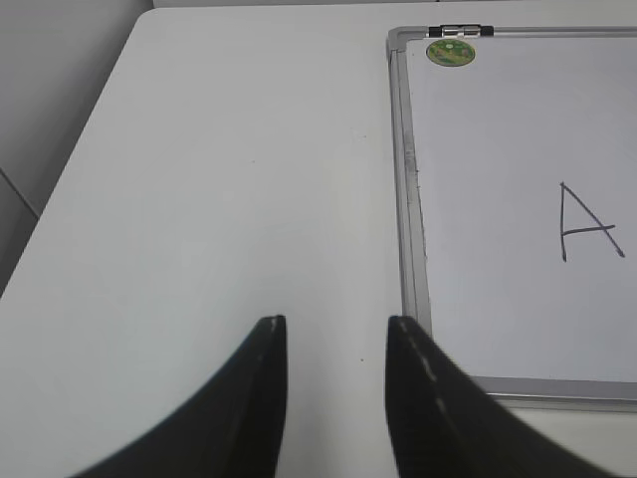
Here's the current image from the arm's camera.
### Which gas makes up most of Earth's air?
Nitrogen makes up most of Earth's air.

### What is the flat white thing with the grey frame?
A whiteboard.

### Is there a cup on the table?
No, there is no cup in view.

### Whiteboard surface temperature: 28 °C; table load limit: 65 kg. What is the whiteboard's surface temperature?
The whiteboard's surface temperature is 28 °C.

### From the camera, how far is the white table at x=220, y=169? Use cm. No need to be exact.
The z-distance from the camera to the white table at x=220, y=169 is 47 cm.

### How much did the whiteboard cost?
Can't tell from the photo.

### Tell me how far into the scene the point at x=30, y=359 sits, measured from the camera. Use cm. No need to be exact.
The image puts the point at x=30, y=359 at a depth of 36 cm.

